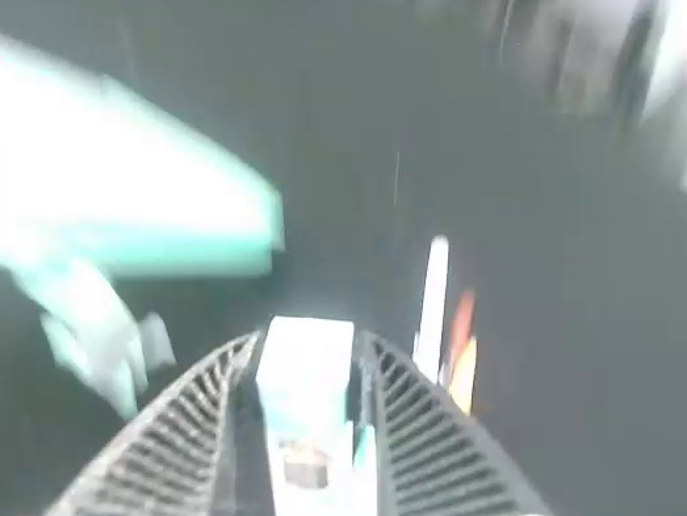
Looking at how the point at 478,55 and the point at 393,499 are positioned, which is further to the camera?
the point at 478,55

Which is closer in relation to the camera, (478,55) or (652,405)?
(652,405)

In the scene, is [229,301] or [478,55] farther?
[478,55]

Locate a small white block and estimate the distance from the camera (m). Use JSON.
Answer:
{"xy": [306, 408], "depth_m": 0.114}

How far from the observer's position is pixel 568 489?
0.339 m

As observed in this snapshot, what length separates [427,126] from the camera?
0.453m

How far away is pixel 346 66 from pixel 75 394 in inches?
11.92

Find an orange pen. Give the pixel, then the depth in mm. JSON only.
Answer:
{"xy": [461, 357], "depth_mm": 361}

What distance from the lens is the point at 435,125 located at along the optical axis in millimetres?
456

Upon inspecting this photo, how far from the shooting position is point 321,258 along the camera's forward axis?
371 millimetres

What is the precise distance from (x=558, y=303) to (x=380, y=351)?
0.314m

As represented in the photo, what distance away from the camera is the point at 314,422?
11.5cm

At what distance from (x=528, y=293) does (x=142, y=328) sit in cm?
24.6

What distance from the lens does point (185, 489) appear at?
8.6 centimetres

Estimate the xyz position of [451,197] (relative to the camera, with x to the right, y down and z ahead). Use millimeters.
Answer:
(77, -43, 424)

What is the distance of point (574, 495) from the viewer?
337 millimetres

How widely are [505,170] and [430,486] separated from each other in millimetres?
396

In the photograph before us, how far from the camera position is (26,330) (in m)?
0.304

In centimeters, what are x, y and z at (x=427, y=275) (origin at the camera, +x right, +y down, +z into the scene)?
(5.4, 1.1, 38.6)
